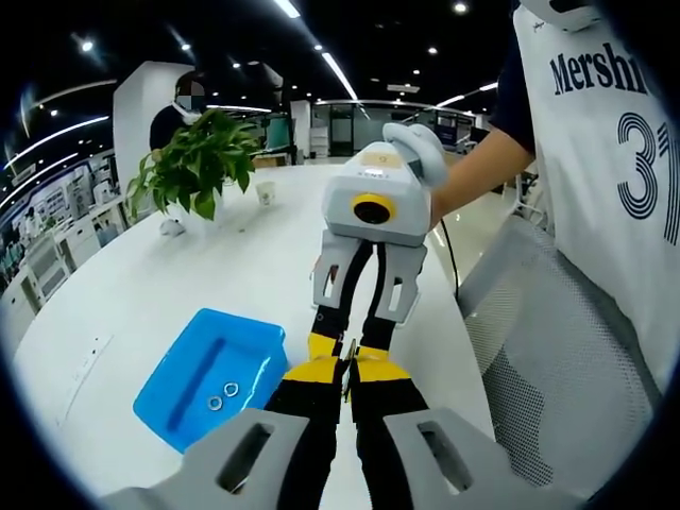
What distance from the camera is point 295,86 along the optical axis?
14.678ft

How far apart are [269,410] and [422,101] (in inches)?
275.28

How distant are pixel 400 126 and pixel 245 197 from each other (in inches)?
34.43

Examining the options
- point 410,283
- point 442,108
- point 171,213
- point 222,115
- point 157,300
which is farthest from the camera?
point 442,108

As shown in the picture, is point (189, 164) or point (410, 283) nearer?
point (410, 283)

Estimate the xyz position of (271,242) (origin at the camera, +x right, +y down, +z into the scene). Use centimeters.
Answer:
(-17.1, -3.3, 50.7)

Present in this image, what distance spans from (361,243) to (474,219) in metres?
3.28

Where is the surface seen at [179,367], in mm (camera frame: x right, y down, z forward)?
(-189, 126, 181)

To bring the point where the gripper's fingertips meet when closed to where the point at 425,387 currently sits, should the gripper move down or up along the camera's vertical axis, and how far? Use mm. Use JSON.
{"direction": "down", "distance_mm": 87}

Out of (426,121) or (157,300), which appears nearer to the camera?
(157,300)

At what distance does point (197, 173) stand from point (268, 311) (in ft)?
1.04

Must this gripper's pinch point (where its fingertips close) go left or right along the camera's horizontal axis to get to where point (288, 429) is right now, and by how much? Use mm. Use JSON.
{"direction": "left", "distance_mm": 20}

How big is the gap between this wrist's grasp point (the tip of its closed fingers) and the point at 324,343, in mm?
43

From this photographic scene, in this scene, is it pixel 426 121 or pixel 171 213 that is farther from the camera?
pixel 426 121

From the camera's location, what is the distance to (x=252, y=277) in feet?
1.27

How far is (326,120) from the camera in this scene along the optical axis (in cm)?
559.6

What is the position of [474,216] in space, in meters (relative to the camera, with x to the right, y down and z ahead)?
(1.954, -0.609, 2.945)

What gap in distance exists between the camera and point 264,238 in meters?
0.52

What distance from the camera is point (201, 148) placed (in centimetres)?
38.4

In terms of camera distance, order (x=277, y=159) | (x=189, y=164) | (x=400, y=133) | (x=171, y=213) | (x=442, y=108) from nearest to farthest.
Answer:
1. (x=400, y=133)
2. (x=189, y=164)
3. (x=171, y=213)
4. (x=277, y=159)
5. (x=442, y=108)

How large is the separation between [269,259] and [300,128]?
6.50m

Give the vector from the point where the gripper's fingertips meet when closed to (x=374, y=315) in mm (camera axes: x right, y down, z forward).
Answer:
(18, -16, 42)

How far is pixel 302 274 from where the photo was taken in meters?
0.40

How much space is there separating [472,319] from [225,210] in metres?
0.80

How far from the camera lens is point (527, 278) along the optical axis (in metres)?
0.22

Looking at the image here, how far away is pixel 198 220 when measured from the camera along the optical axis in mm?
534

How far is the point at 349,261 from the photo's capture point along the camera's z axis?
177mm
